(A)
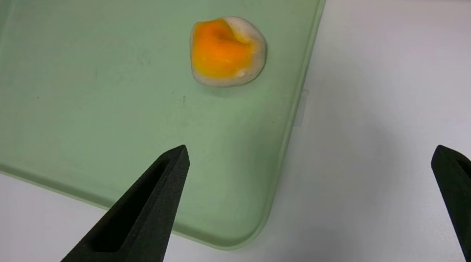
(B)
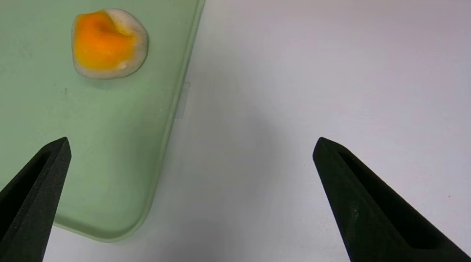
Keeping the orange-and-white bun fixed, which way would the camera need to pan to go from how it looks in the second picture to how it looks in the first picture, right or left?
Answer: left
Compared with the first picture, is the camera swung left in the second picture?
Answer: no
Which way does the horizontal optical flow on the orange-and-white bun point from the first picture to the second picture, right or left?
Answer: left
